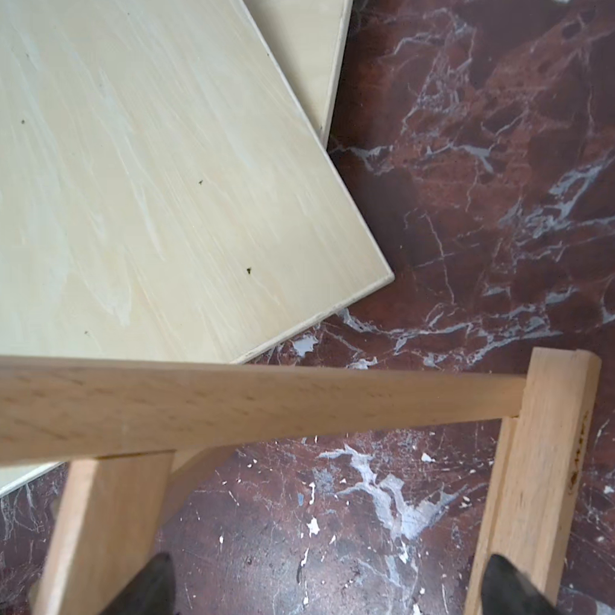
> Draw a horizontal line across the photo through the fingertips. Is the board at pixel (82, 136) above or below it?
Above.
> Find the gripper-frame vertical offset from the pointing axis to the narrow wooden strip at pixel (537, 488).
Down 5.6 centimeters.
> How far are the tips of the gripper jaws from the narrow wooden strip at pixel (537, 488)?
Around 13.9 centimeters.
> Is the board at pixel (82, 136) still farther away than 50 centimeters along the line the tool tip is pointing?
No.
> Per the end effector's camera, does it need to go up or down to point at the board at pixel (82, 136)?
Up.
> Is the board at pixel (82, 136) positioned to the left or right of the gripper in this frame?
Left.
